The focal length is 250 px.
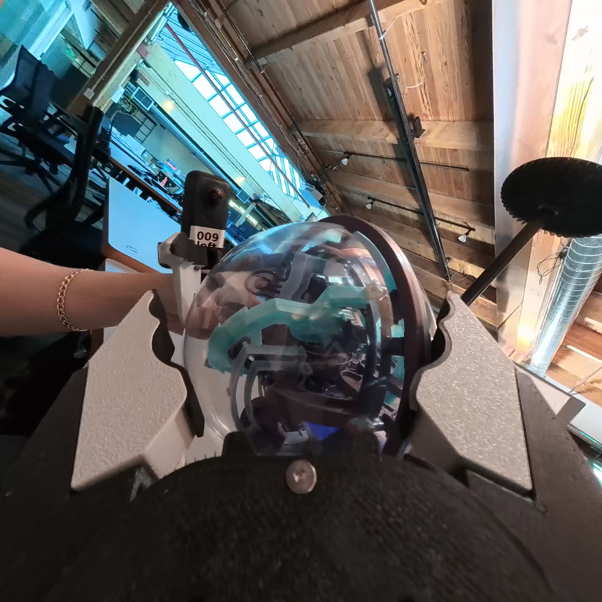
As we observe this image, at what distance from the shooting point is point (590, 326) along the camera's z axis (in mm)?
4087

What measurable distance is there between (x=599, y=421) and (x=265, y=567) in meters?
7.272

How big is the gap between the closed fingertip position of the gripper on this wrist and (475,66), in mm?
3331

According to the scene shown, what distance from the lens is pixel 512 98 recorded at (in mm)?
1567

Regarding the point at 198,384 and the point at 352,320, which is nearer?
the point at 352,320

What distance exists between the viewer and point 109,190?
3.812 ft

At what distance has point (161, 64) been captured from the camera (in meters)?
4.934

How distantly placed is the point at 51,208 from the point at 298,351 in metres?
1.702

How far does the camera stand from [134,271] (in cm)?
67.5

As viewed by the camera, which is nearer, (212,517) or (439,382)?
(212,517)

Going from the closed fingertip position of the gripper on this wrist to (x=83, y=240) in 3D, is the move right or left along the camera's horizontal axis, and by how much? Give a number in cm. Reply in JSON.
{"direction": "left", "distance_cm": 96.3}

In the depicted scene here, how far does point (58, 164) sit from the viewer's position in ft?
8.371

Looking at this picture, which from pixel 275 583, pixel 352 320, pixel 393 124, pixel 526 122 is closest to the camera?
pixel 275 583

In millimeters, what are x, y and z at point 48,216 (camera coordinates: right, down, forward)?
(-1175, -393, 1175)

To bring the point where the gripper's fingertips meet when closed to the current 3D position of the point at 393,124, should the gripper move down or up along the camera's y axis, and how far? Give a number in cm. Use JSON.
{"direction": "up", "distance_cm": 234.8}

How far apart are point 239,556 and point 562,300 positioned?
395.6 cm

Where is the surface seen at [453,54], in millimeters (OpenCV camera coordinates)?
(1384, -2239, 2296)

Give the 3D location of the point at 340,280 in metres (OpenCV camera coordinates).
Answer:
(0.019, -0.010, 0.119)

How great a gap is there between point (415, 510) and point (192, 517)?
1.56 inches

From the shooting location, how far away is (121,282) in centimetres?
28.8

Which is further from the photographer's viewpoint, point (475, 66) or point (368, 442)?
point (475, 66)

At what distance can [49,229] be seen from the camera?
1037mm

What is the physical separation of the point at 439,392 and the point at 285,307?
0.231ft

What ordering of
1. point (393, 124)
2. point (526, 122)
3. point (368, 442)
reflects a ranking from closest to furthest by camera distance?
point (368, 442) → point (526, 122) → point (393, 124)

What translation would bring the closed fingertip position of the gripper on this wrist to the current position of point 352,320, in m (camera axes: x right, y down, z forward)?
(0.023, 0.023, -0.040)

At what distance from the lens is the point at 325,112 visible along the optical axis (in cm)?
431.6

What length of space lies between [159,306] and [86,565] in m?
0.089
